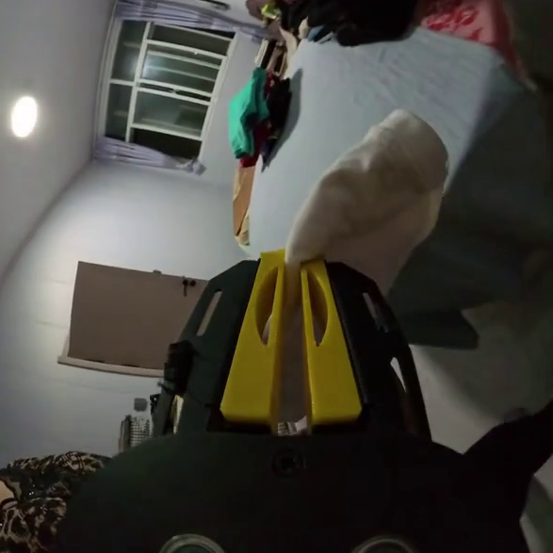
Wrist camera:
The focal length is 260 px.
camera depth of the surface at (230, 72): 3.45m
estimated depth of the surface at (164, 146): 4.60m
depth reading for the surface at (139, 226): 3.76m
